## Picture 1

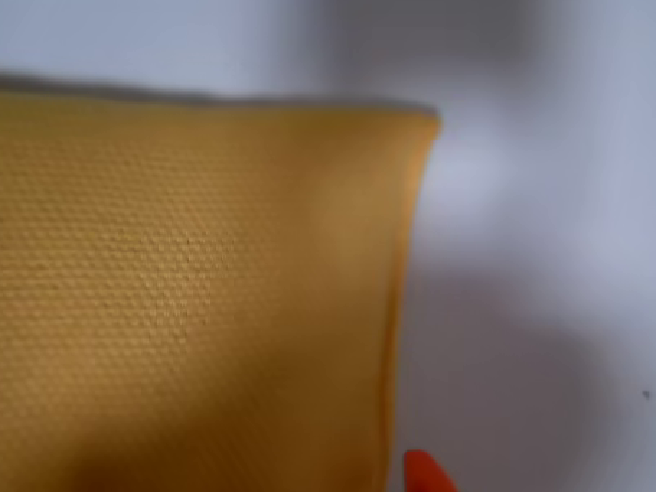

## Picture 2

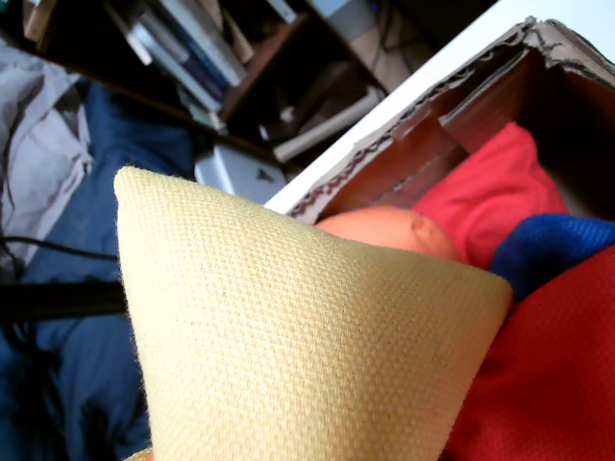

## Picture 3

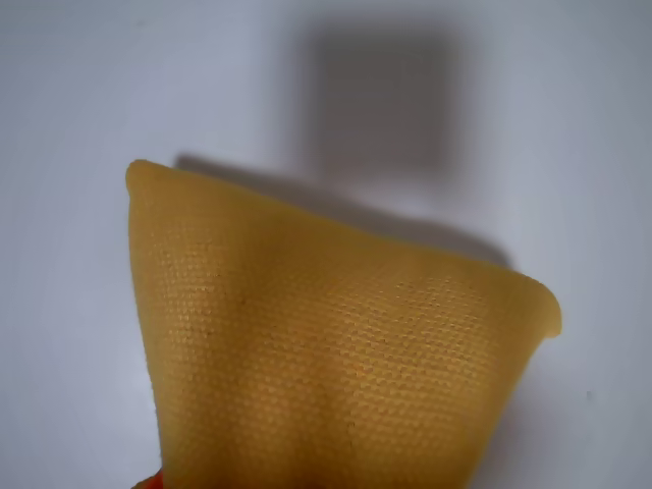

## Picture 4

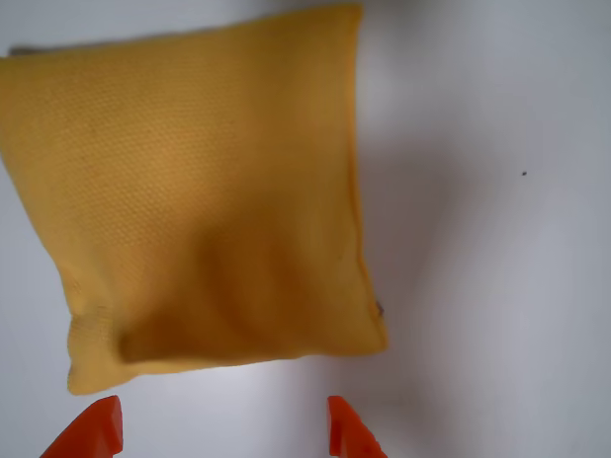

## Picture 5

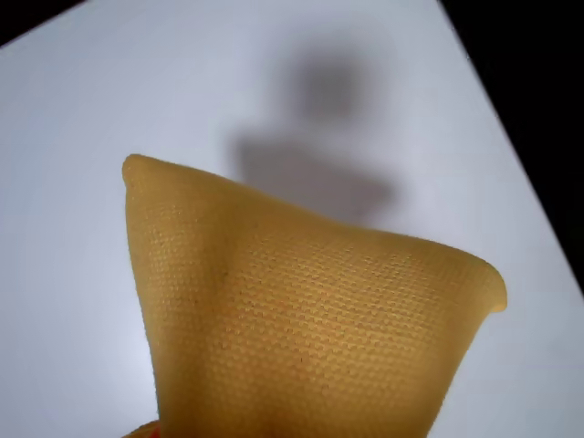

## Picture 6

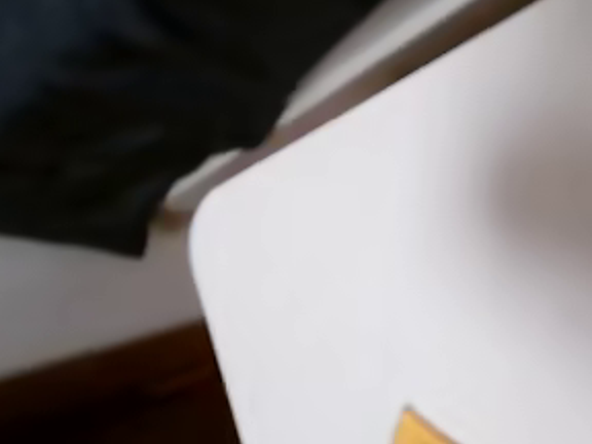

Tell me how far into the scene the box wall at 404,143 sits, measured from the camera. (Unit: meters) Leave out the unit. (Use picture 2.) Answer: 0.11
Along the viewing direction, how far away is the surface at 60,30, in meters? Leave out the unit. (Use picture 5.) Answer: 0.15
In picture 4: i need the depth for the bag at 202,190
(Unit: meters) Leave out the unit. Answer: 0.09
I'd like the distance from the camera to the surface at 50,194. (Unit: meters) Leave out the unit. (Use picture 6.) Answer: 0.60
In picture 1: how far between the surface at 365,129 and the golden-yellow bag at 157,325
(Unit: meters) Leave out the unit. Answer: 0.05
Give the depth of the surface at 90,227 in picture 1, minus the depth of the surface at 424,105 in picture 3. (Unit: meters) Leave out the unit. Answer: -0.02
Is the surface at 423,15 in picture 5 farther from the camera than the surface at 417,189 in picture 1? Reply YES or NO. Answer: YES
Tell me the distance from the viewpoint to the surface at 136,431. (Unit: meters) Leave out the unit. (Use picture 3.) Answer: 0.09
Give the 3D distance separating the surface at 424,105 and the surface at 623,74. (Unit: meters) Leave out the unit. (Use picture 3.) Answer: 0.06
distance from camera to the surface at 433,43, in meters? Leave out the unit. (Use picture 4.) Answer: 0.10
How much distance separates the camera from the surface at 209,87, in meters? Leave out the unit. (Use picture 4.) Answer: 0.09
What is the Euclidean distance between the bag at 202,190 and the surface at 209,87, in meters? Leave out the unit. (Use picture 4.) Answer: 0.03
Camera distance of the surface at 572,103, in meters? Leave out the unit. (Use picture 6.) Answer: 0.20
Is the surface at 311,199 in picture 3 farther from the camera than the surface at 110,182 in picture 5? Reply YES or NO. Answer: NO
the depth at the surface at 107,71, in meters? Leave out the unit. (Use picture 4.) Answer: 0.09
